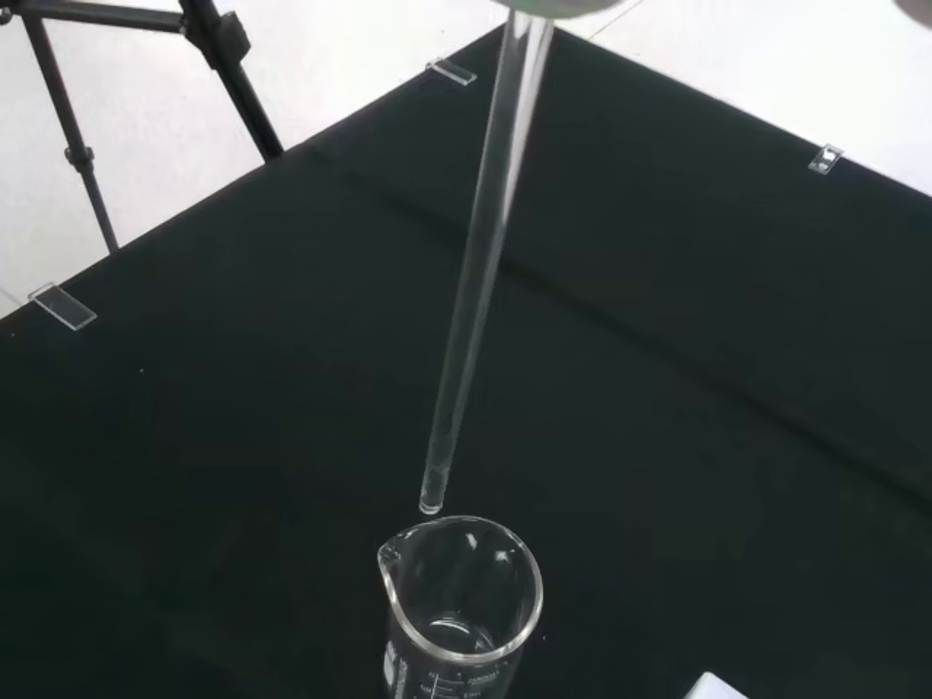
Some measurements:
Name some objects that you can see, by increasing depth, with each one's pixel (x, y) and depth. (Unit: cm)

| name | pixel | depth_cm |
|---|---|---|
| clear glass beaker | [465, 594] | 44.4 |
| black tripod | [223, 41] | 73.1 |

